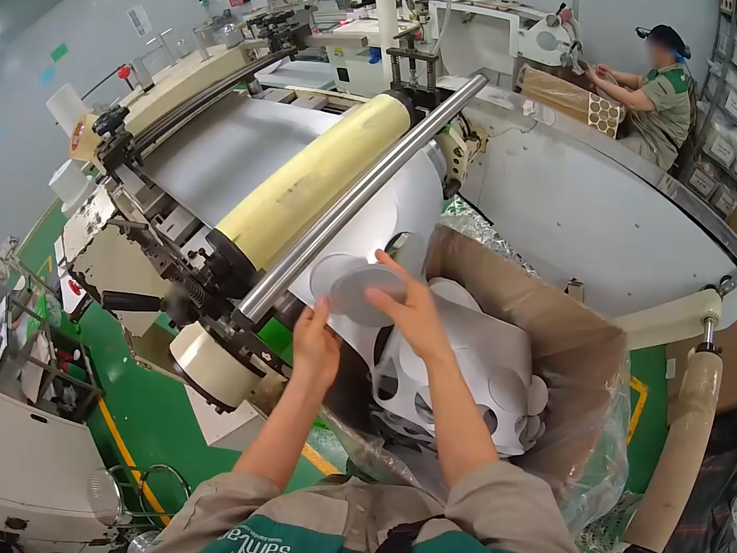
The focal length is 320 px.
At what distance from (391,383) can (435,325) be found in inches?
12.08

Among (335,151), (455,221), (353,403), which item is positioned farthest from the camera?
(455,221)

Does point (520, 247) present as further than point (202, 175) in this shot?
Yes

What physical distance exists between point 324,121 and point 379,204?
0.306m

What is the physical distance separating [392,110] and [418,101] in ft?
0.296

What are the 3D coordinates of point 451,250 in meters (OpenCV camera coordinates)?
(0.219, -0.069, 0.834)

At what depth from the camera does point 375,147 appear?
45.3cm

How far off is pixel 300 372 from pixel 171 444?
2352 mm

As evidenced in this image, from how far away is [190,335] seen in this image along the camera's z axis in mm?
433

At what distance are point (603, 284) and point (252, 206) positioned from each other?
34.13 inches

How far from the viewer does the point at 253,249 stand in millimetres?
392

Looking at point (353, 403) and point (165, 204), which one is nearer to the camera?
point (165, 204)

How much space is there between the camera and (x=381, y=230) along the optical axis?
1.567ft

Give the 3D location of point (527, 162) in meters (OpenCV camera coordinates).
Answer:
(0.354, -0.254, 0.620)

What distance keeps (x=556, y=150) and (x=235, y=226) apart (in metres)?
0.615

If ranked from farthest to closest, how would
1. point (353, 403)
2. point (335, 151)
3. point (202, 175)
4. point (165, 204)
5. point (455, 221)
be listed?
point (455, 221) > point (353, 403) > point (165, 204) > point (202, 175) > point (335, 151)

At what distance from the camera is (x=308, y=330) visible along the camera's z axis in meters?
0.395

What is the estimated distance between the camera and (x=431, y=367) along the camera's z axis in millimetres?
368

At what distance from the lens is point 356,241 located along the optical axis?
0.460m

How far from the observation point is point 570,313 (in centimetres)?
64.1

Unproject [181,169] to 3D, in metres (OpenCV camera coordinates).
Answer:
(-0.387, -0.226, 0.562)

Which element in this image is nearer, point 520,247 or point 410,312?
point 410,312

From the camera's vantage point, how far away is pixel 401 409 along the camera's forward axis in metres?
0.579
